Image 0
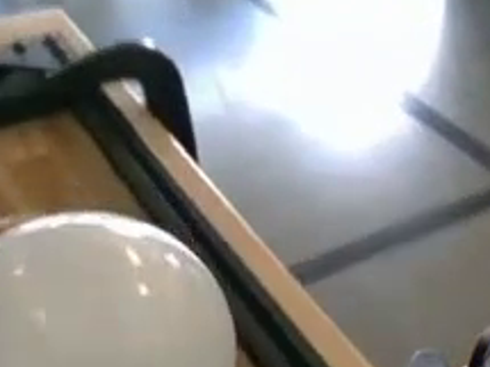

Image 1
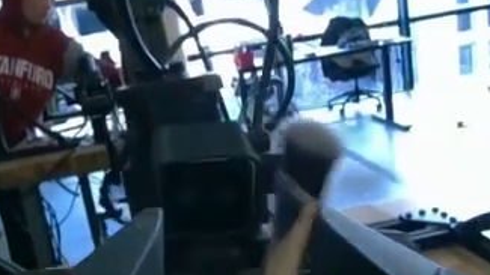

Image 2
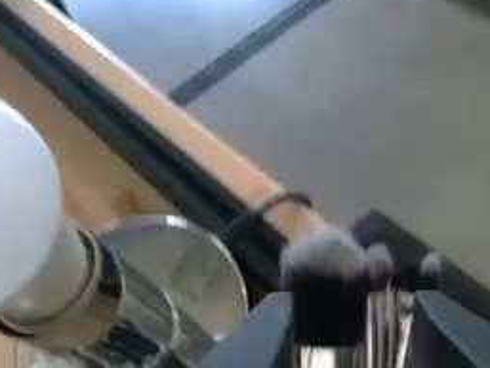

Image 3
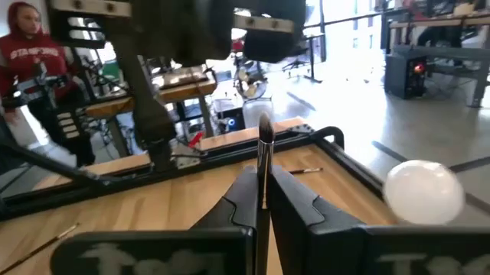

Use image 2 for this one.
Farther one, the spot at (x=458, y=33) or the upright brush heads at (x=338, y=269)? the spot at (x=458, y=33)
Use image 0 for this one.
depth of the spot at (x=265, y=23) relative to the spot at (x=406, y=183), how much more approx. 0.90 meters
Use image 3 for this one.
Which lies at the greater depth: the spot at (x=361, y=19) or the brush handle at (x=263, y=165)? the spot at (x=361, y=19)
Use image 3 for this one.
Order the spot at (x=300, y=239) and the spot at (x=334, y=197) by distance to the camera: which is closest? the spot at (x=300, y=239)
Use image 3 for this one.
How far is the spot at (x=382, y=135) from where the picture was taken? approx. 2.27 meters
